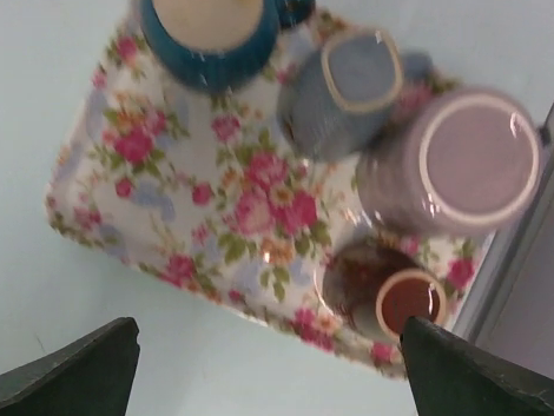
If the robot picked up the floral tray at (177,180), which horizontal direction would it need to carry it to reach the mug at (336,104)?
right
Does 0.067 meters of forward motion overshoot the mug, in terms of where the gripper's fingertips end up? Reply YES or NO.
NO
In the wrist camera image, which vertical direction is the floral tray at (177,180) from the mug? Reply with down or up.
down
